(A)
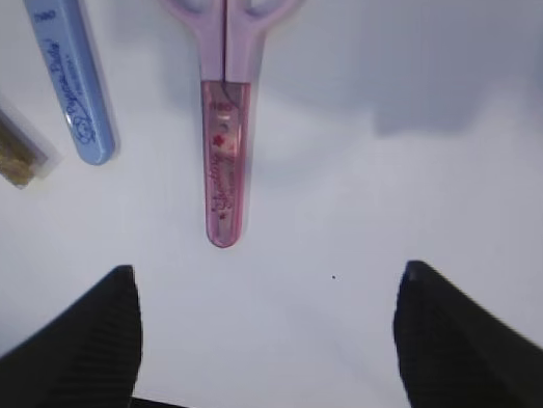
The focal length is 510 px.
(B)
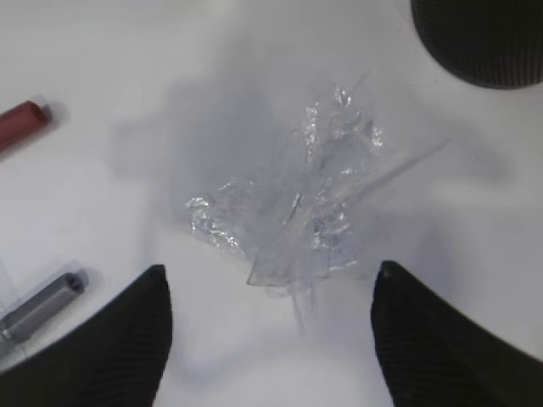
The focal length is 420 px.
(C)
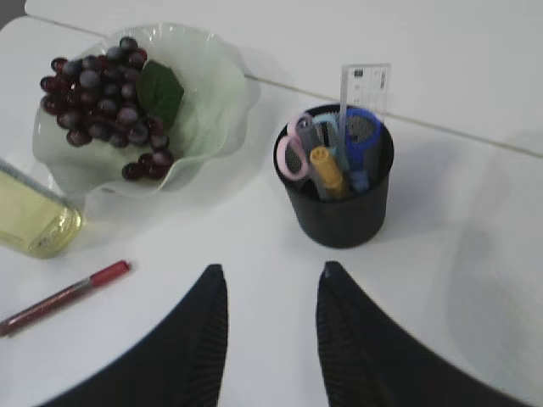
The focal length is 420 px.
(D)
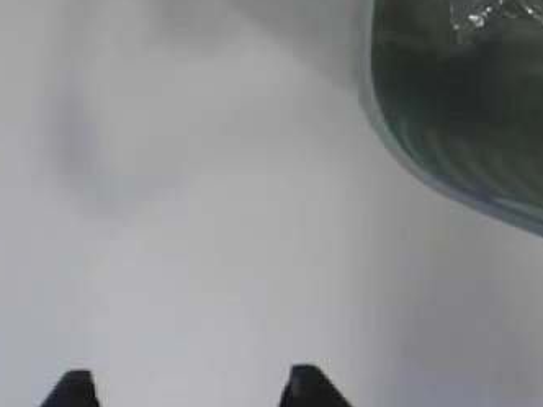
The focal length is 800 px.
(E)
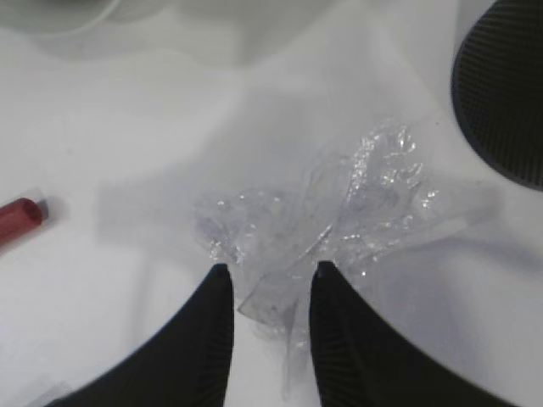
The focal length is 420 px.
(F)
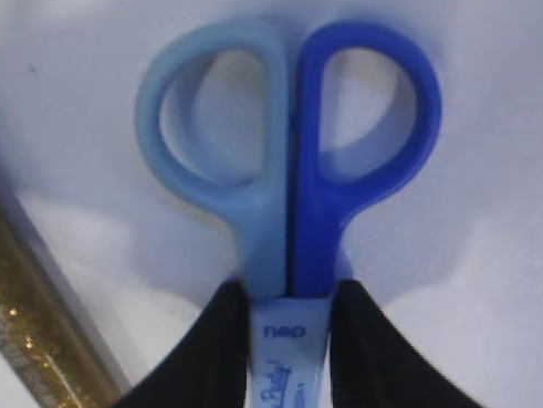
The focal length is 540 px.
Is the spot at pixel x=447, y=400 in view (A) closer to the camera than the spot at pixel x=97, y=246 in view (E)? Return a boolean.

true

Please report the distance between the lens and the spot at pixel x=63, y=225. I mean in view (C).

~40.8 cm

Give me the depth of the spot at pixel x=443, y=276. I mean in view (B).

~18.0 cm

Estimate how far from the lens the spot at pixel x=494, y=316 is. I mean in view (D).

~28.0 cm

